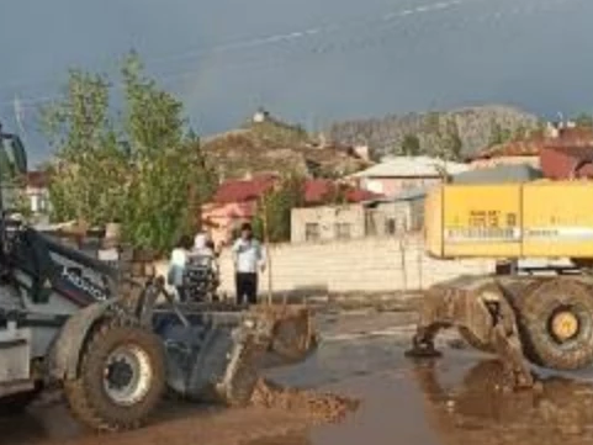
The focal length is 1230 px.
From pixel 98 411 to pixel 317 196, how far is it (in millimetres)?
43249

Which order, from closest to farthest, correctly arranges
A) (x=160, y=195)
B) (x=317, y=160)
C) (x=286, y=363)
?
(x=286, y=363)
(x=160, y=195)
(x=317, y=160)

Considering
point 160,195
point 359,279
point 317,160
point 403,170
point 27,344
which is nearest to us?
point 27,344

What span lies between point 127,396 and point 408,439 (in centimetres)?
235

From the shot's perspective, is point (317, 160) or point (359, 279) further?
point (317, 160)

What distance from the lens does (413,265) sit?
93.9 feet

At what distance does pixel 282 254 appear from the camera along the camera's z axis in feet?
99.5

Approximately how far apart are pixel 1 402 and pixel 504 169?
24.7 feet

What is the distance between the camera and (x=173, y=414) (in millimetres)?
10911

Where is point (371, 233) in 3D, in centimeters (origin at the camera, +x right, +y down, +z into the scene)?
(223, 33, 3646)

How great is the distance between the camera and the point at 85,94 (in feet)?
117

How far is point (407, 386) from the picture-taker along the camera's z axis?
42.0 ft

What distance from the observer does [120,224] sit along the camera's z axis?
3354cm

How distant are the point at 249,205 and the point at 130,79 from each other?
51.5 feet

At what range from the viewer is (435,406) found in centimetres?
1147

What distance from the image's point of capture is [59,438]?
1016 cm

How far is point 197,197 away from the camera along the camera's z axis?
129ft

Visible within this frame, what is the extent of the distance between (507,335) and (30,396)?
198 inches

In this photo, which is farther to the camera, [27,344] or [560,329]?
[560,329]

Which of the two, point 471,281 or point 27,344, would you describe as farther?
point 471,281

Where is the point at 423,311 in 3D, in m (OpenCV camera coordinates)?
(1.50, 1.05, 14.54)

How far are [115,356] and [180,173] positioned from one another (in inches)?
991

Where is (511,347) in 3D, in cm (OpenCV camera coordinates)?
(226, 131, 1290)
